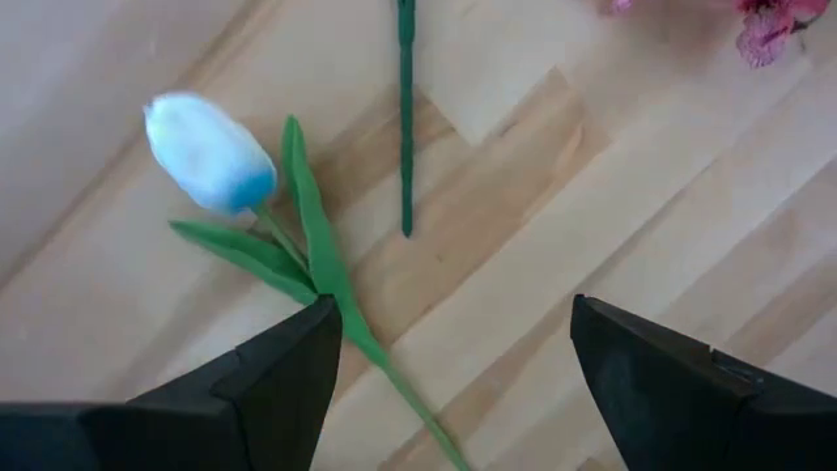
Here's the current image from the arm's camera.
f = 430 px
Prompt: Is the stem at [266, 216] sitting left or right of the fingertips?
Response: Left.

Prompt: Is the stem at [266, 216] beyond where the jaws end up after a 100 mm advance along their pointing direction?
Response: No.

